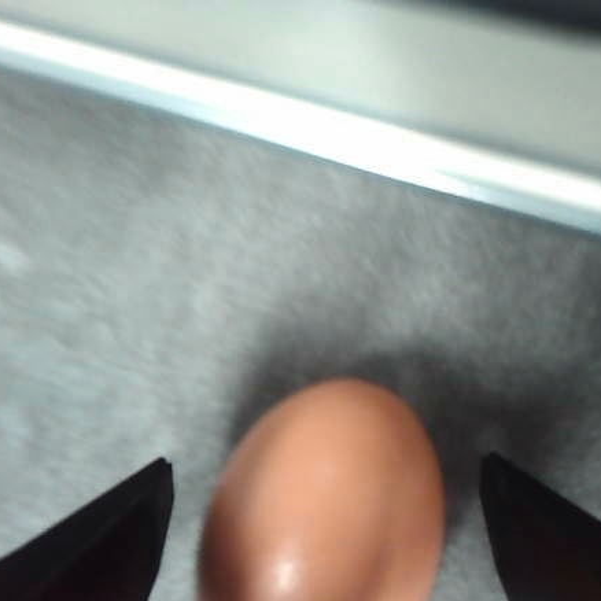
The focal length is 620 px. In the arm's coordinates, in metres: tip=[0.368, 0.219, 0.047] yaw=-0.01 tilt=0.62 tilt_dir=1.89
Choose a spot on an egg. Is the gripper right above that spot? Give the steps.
Egg: at (327, 522)
Going straight down, the gripper lands at: (330, 475)
Offset right in the image ≈ 0.004 m
Offset up in the image ≈ -0.007 m
Image right, in the arm's axes = (cos(yaw), sin(yaw)) = (cos(-0.01), sin(-0.01)) = (1.000, -0.010)
Image up, in the arm's axes = (-sin(yaw), cos(yaw)) = (0.010, 1.000)
Move = offset right × image right + offset up × image up = 0.004 × (1.000, -0.010) + (-0.007) × (0.010, 1.000) = (0.004, -0.007) m
Goal = tip + move = (0.368, 0.219) + (0.004, -0.007) = (0.372, 0.212) m
Distance to move = √(0.004² + (-0.007)²) = 0.008 m
Lined up (within 0.02 m)? 0.008 < 0.02, so yes
